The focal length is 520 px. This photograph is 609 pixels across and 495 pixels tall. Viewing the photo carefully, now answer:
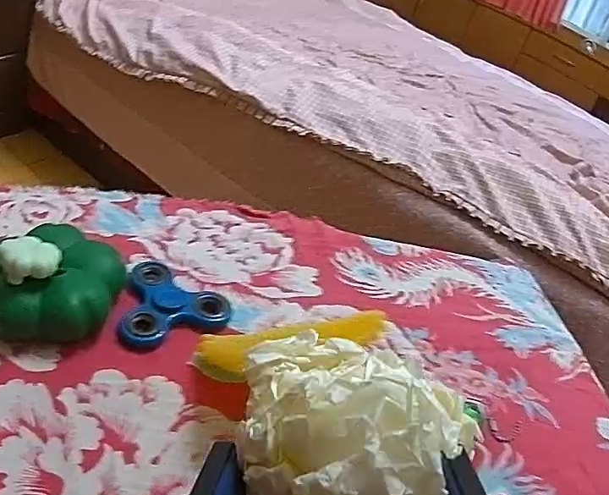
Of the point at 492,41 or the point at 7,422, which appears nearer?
the point at 7,422

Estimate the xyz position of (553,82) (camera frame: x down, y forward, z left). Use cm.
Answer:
(-102.0, 271.7, -143.0)

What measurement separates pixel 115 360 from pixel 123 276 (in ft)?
0.19

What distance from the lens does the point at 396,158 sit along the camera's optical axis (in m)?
0.88

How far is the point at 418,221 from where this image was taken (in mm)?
839

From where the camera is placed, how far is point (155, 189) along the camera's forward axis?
48.18 inches

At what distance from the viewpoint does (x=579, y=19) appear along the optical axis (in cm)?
294.4

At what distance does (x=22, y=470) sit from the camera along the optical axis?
19.7cm

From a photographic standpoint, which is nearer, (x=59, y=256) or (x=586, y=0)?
(x=59, y=256)

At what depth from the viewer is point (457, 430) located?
0.355 feet

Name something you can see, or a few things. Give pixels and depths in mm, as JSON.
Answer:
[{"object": "crumpled paper ball", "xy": [353, 441], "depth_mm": 98}]

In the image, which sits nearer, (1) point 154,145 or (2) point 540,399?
(2) point 540,399

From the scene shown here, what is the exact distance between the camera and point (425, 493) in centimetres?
9.5

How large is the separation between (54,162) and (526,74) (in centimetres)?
258.3

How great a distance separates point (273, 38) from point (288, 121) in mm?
523

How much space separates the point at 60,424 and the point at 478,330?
0.30 meters

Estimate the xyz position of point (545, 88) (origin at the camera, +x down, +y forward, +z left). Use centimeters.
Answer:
(-98.5, 274.9, -139.2)

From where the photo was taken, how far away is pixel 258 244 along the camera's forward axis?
0.40m
